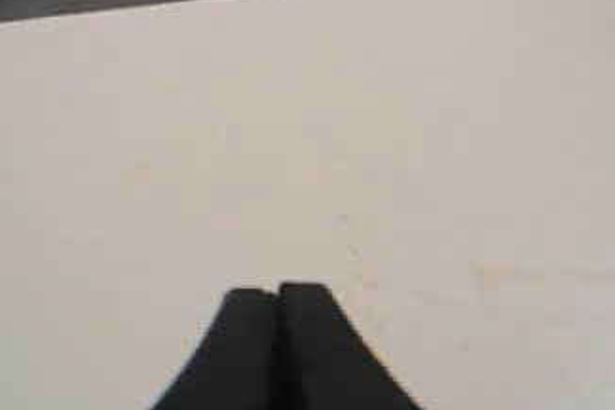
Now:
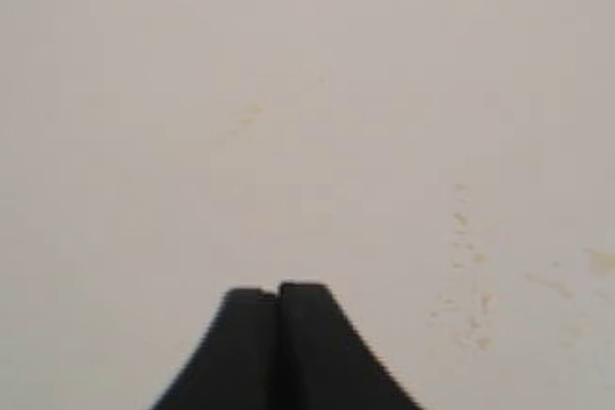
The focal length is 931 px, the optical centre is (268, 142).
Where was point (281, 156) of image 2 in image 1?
[174, 207]
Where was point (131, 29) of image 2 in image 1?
[15, 95]
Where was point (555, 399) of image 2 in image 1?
out of view
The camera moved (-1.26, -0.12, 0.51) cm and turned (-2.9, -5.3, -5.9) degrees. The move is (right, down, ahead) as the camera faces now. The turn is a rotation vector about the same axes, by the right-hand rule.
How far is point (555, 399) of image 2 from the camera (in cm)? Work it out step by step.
Match in image 1: out of view, so can't triangulate
Depth by eye ≈ 32.9 cm
